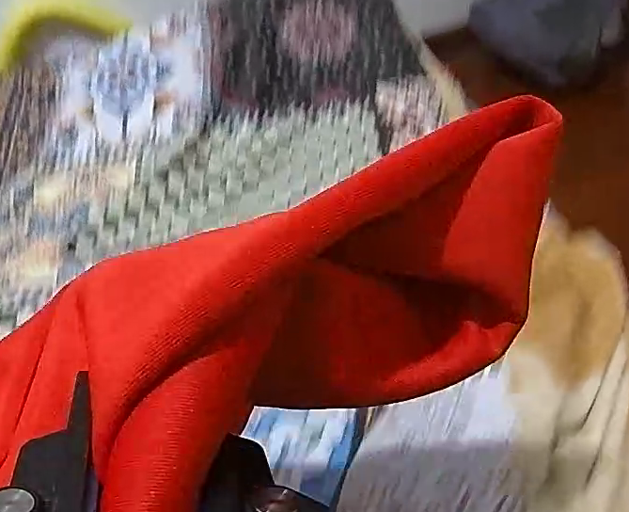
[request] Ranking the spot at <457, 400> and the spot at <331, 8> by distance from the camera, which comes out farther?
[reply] the spot at <331, 8>
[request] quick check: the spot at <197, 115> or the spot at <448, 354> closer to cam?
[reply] the spot at <448, 354>
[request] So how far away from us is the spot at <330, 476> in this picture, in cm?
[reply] around 29.7cm
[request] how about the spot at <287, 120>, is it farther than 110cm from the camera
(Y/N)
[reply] N
